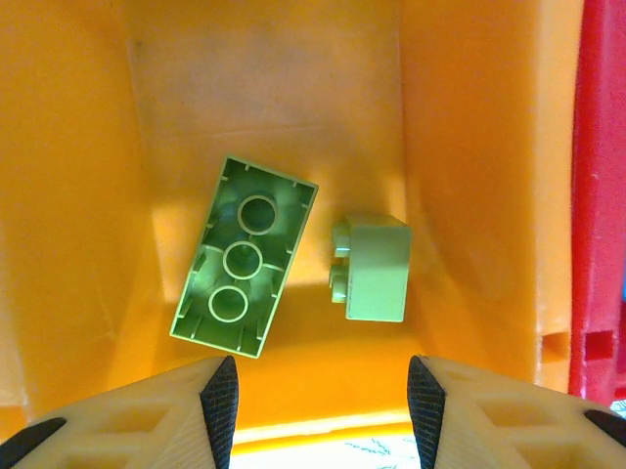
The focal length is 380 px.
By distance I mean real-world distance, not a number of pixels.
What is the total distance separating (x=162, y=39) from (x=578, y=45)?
12.3 centimetres

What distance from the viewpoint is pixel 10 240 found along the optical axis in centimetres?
6.9

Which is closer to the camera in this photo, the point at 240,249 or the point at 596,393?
the point at 596,393

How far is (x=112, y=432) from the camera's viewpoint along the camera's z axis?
6.2cm

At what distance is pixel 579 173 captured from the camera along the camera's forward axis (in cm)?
7.7

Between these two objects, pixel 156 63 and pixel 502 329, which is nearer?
pixel 502 329

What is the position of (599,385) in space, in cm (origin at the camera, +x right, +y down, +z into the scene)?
(6.4, 3.4, 8.5)

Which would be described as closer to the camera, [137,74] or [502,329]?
[502,329]

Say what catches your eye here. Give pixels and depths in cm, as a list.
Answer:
- yellow-orange bin [78,195]: 9.2 cm
- large green brick [245,259]: 12.8 cm
- small green brick [377,269]: 12.2 cm

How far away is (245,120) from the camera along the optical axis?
0.140 metres

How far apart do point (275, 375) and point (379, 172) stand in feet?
0.287

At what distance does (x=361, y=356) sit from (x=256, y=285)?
0.052m

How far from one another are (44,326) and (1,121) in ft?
0.131

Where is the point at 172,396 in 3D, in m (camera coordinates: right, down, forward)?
(-0.027, 0.030, 0.070)

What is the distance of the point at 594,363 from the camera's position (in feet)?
0.275

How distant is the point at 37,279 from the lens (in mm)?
75

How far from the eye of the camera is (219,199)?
0.413 ft

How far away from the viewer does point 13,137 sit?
0.071 m
